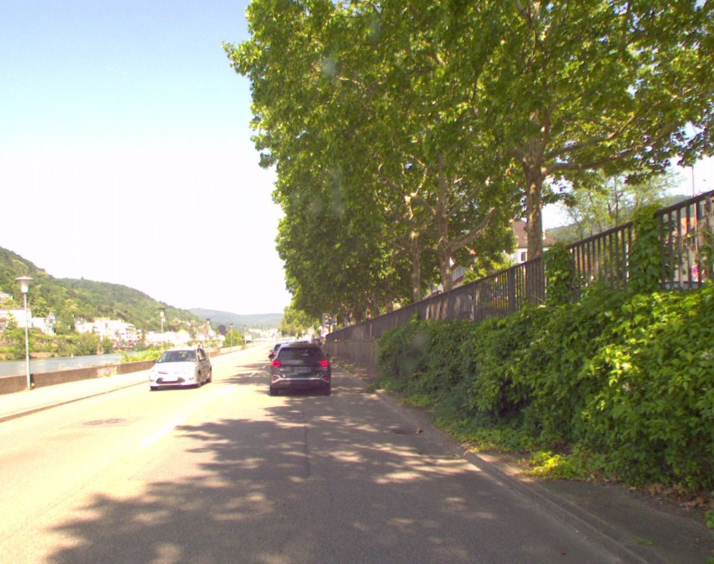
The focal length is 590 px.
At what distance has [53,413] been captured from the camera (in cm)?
1385

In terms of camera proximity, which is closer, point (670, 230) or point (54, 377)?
point (670, 230)

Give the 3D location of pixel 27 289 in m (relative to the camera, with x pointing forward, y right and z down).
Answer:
(19.93, -11.78, 0.27)

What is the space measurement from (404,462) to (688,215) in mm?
4110

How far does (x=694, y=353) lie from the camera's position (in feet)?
15.6

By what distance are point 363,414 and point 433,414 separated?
239 centimetres

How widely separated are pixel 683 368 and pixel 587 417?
1466mm

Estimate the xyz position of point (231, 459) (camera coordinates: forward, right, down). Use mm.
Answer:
(7429, -1669, 2306)

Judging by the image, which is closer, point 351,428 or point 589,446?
point 589,446

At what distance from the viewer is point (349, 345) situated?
41349 millimetres

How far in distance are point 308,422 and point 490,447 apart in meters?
4.65

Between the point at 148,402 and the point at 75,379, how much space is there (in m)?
10.8

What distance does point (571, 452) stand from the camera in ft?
21.7

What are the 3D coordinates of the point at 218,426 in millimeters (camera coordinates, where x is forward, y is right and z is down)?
(10303, -2557, 2597)

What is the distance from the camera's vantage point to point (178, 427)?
10.3 m

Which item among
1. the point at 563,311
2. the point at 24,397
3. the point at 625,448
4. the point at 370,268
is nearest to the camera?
the point at 625,448

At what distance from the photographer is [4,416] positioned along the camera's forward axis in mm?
12612

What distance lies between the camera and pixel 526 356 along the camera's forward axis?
7672 mm

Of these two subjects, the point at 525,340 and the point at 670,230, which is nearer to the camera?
the point at 670,230

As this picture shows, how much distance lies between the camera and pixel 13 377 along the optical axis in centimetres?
1875

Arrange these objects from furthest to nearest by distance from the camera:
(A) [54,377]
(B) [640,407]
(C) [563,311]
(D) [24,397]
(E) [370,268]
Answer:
(E) [370,268] > (A) [54,377] > (D) [24,397] > (C) [563,311] > (B) [640,407]

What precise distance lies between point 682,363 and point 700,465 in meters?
0.80

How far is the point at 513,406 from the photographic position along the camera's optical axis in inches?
336
